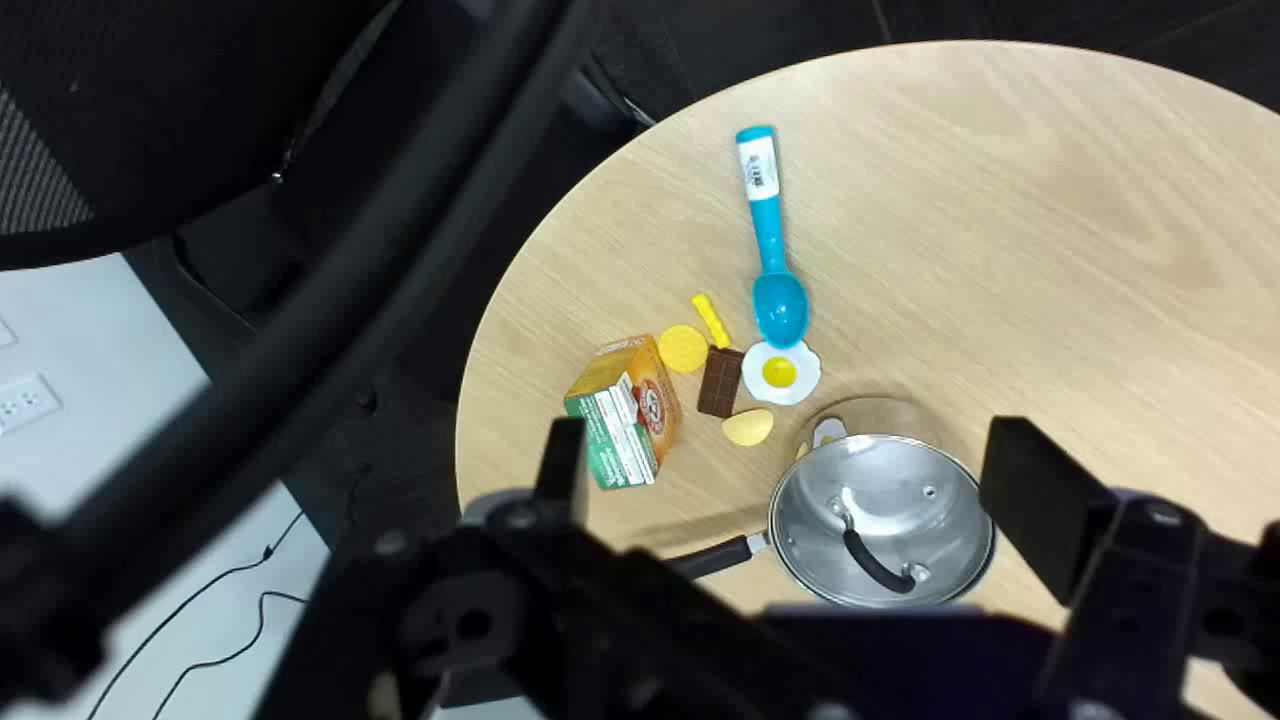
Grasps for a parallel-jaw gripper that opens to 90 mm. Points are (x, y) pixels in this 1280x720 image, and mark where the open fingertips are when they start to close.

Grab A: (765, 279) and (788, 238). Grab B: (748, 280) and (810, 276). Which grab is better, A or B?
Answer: B

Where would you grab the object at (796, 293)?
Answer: [[746, 241], [796, 237]]

